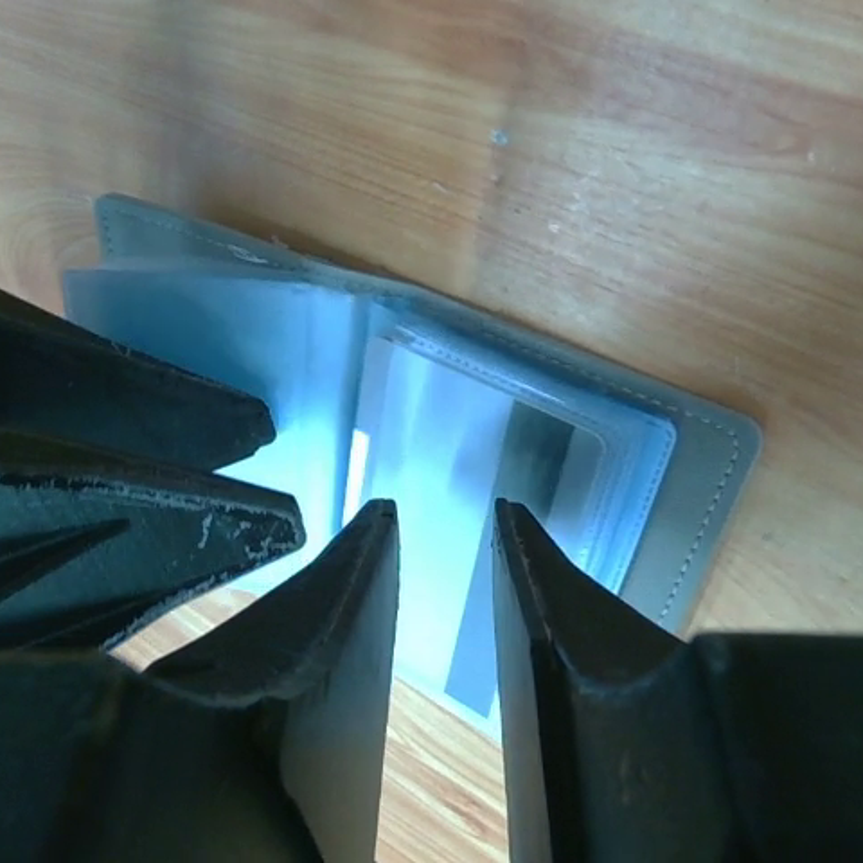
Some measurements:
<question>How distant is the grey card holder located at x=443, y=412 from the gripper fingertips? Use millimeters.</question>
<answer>Measured from the fingertips, the grey card holder located at x=443, y=412 is 26 millimeters away.</answer>
